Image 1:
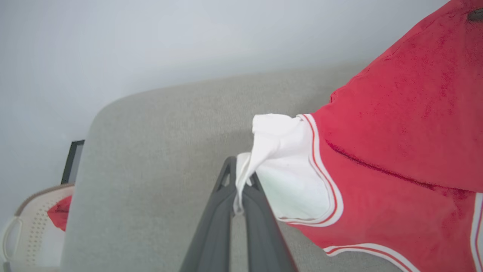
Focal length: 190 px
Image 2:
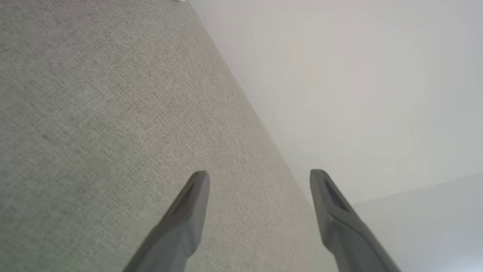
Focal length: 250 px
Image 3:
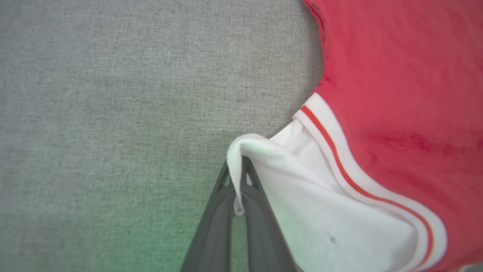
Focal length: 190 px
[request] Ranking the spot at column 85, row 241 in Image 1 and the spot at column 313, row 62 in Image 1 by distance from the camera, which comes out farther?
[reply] the spot at column 313, row 62 in Image 1
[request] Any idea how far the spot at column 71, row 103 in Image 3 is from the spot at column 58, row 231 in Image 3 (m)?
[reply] 0.071 m
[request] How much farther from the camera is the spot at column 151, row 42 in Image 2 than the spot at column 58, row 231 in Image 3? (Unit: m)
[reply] 0.131 m
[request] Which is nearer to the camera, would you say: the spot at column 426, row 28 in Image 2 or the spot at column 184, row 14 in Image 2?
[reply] the spot at column 184, row 14 in Image 2
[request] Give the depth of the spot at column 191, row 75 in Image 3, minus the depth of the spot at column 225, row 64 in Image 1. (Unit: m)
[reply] -0.405 m
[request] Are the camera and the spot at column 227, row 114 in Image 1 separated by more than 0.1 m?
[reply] yep
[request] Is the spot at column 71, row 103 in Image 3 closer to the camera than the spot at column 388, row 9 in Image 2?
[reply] yep
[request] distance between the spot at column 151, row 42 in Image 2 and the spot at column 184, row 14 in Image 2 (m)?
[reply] 0.083 m
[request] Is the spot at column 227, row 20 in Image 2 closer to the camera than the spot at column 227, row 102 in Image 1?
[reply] nope
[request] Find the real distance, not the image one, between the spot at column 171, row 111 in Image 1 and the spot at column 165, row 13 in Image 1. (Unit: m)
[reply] 0.213 m
